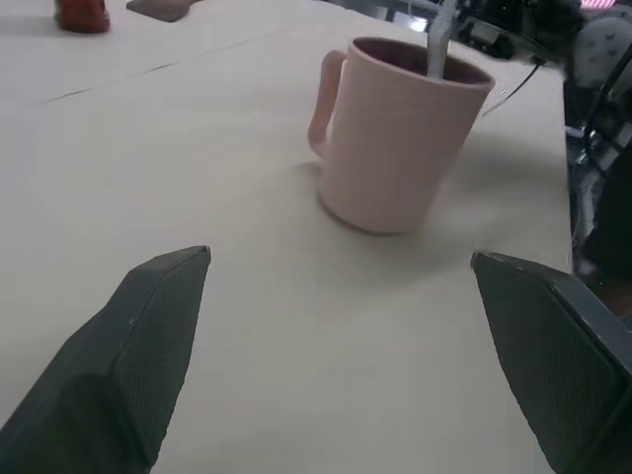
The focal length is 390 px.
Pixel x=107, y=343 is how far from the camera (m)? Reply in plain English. The distance between the lens and pixel x=107, y=343 is 0.059 m.
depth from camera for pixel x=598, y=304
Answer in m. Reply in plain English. Relative to the camera, pixel x=598, y=304 sits at a depth of 0.067 m.
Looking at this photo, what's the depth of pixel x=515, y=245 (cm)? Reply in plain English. Pixel x=515, y=245 sits 25.2 cm from the camera.
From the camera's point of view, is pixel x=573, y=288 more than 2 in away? Yes.
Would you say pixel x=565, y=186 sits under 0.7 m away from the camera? Yes.
